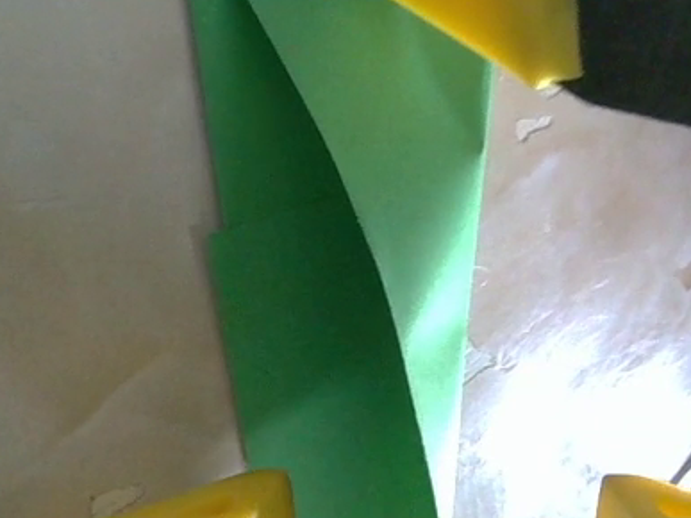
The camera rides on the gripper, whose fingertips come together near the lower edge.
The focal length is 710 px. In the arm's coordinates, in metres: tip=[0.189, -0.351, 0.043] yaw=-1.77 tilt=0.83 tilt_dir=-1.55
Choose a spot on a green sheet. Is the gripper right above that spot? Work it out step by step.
Green sheet: at (347, 111)
Where the gripper would land: (330, 437)
Error right in the picture ≈ 0.004 m
Error up in the picture ≈ 0.050 m
Picture right, in the arm's axes = (cos(yaw), sin(yaw)) = (cos(-1.77), sin(-1.77)) = (-0.198, -0.980)
Picture up, in the arm's axes = (-sin(yaw), cos(yaw)) = (0.980, -0.198)
Move = error right × picture right + error up × picture up = 0.004 × (-0.198, -0.980) + 0.050 × (0.980, -0.198) = (0.048, -0.014) m
Goal = tip + move = (0.189, -0.351) + (0.048, -0.014) = (0.237, -0.365) m
Distance to move = √(0.048² + (-0.014)²) = 0.050 m
Lined up (within 0.02 m)? 0.050 ≥ 0.02, so no
